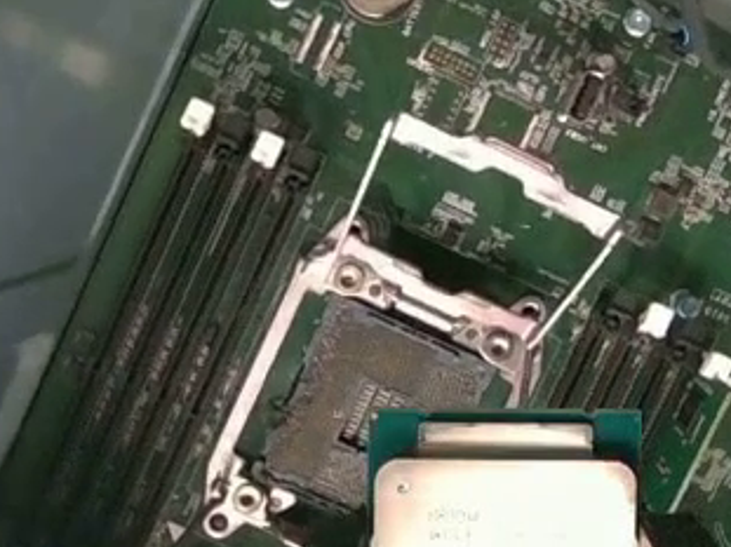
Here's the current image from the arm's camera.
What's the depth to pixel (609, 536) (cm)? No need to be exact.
15 centimetres
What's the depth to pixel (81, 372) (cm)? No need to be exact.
28 centimetres
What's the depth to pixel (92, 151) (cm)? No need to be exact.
24 centimetres
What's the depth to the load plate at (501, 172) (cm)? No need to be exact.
27 centimetres
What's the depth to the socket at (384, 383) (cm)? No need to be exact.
27 centimetres
